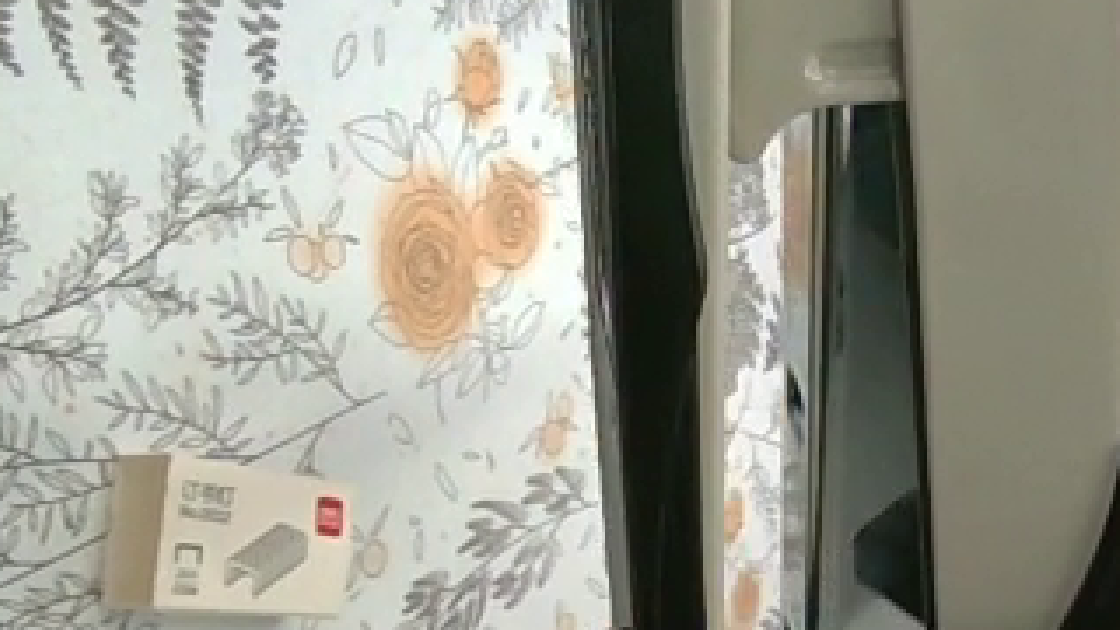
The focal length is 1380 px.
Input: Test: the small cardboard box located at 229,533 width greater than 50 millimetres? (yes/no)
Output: no
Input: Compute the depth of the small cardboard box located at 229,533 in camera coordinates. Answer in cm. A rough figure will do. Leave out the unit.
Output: 28
